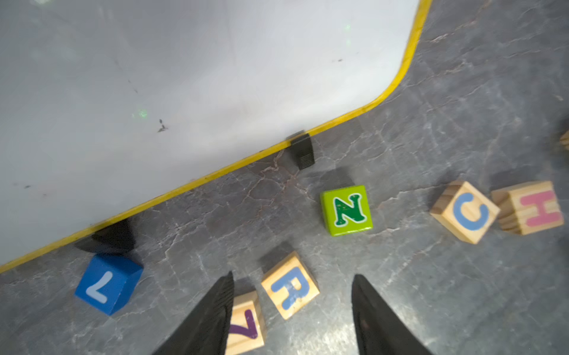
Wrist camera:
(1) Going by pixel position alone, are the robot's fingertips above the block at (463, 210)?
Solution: no
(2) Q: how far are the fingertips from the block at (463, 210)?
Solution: approximately 132 mm
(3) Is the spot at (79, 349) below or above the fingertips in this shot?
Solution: below
